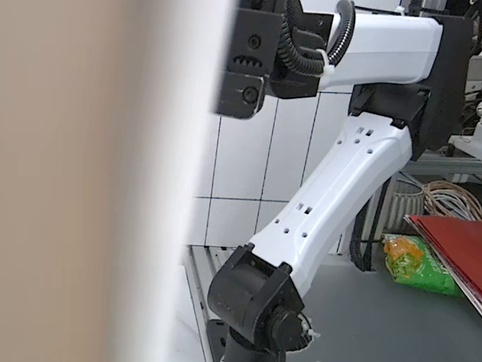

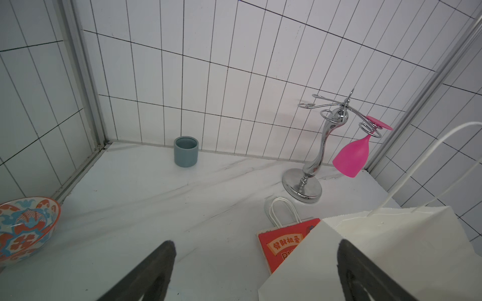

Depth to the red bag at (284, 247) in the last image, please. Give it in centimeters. 41.0
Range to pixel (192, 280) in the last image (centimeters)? 32.3
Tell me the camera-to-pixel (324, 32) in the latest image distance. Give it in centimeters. 50.8
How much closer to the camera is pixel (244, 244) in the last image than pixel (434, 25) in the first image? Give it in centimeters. 10.8
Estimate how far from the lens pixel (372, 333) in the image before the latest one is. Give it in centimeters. 67.0
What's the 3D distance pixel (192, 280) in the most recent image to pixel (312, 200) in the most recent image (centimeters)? 40.5
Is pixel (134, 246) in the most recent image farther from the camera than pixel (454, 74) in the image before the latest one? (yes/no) No
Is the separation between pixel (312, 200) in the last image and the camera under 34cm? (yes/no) No
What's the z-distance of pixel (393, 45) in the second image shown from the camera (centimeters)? 55.9
